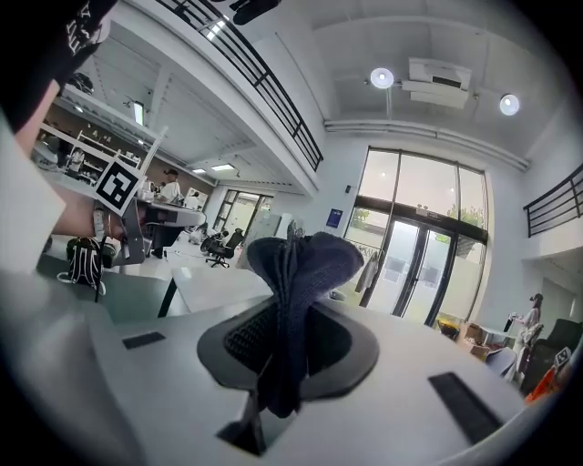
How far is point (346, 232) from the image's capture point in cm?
318.7

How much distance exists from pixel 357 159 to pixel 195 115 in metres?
3.918

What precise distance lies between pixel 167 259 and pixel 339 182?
434.0 cm

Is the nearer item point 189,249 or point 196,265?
point 196,265

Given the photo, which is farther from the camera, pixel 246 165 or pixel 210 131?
pixel 246 165

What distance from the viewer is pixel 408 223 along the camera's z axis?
98.61 inches

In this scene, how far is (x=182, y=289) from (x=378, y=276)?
3237mm

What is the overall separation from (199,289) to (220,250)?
300.1cm

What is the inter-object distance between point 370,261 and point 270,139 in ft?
9.199

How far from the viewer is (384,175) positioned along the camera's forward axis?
2990mm

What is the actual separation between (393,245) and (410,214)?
80.7 cm

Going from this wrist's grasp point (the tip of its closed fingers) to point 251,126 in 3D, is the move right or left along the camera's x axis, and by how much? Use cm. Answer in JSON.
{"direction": "left", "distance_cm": 58.3}

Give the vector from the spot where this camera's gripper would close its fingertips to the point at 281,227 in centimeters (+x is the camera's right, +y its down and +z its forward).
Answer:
(-27.4, -11.0, 333.2)

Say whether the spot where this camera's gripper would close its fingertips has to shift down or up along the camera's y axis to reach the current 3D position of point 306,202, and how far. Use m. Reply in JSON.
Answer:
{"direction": "up", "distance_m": 0.778}

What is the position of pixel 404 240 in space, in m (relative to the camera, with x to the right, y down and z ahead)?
(2.440, 0.248, 2.502)

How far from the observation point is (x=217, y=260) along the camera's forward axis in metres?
3.278

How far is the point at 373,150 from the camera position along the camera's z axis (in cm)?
327.3

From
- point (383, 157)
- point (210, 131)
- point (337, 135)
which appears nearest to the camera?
point (210, 131)

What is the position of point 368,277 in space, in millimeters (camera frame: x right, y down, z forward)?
(1427, 898, 2320)

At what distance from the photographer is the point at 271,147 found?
2.101 m

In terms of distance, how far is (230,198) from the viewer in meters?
5.605

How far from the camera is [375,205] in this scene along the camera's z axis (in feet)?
9.670

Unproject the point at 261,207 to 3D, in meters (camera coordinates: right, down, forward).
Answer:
(-1.076, -0.792, 4.794)

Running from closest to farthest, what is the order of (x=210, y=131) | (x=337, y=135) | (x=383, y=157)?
1. (x=210, y=131)
2. (x=383, y=157)
3. (x=337, y=135)

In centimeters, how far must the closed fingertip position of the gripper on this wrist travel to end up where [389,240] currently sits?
332.9

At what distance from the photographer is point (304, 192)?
3.393 m
